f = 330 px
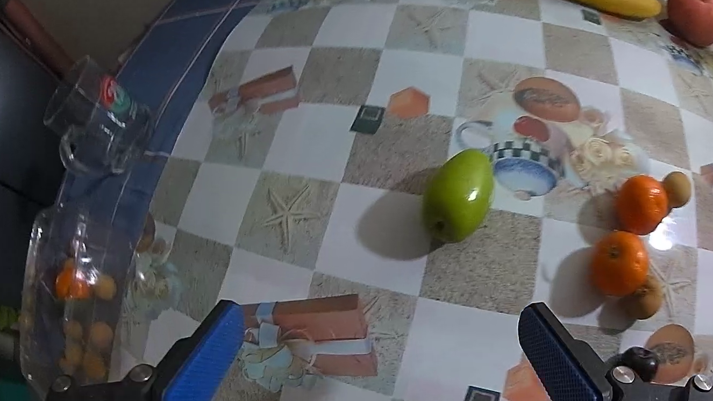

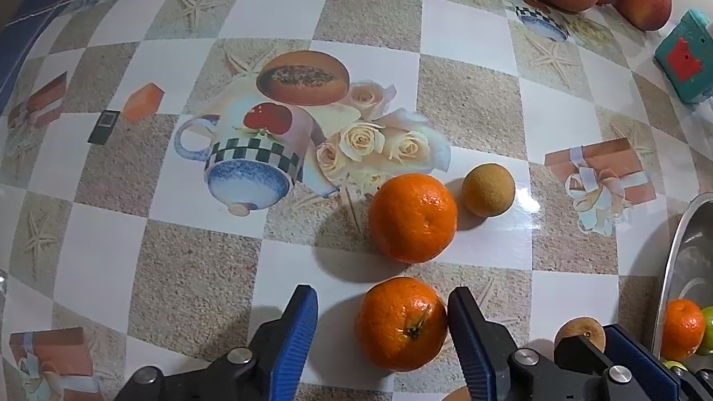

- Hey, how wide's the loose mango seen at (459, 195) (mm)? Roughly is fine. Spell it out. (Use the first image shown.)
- thirty-eight millimetres
